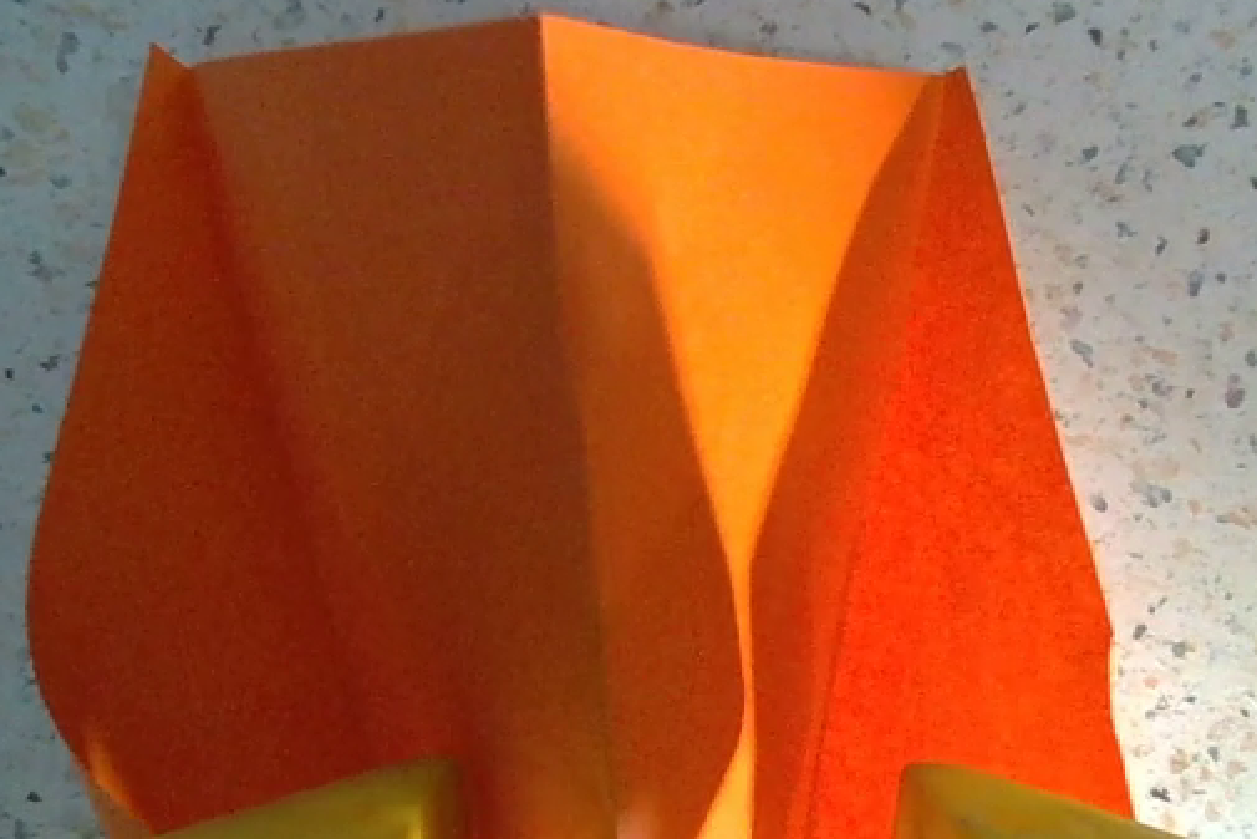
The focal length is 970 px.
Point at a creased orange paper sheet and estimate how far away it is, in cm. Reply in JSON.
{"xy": [558, 421], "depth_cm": 9.7}
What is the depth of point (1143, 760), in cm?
13.2
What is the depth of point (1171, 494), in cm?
13.4
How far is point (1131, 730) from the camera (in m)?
0.132
